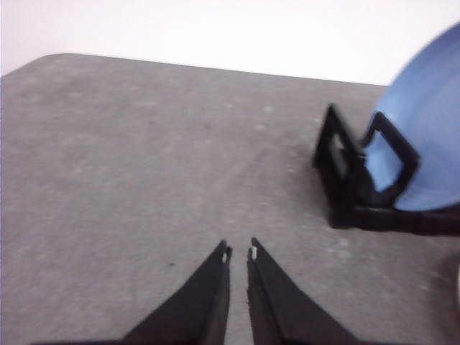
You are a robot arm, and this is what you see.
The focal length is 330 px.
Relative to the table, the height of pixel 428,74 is 4.6 inches.
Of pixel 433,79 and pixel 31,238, pixel 31,238 is lower.
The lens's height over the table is 8.1 inches.
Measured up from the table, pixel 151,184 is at 0.0 inches.
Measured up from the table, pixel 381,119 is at 3.0 inches.
